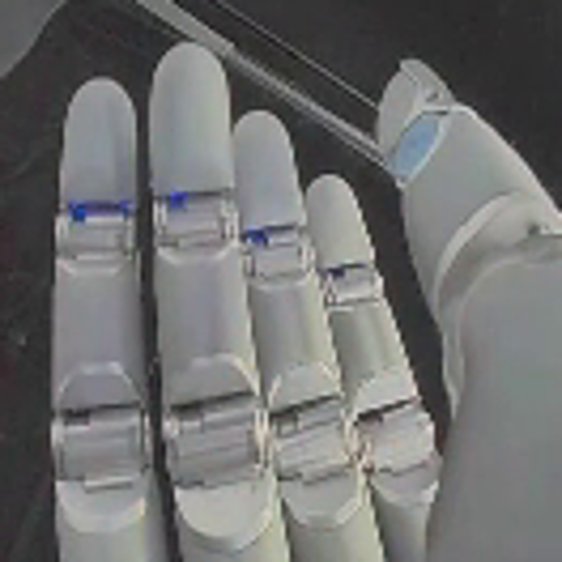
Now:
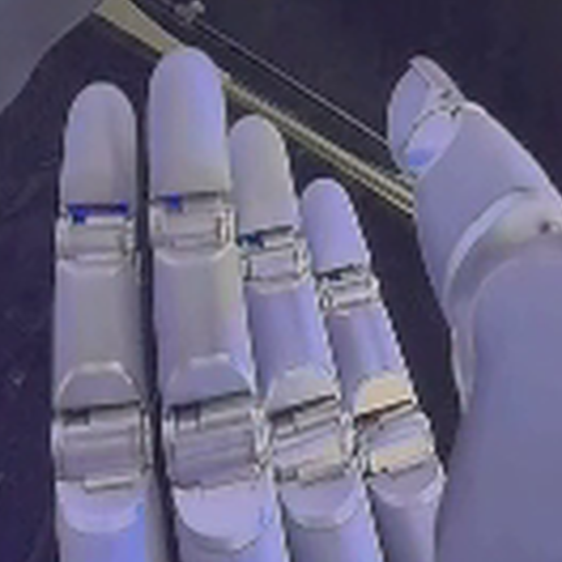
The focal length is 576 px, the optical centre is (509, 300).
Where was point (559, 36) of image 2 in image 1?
out of view
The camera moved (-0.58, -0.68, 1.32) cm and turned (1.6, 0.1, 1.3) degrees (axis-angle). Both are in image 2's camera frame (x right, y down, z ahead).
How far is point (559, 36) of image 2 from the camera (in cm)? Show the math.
Same point in image 1: out of view, so can't triangulate
Estimated depth ≈ 117.0 cm
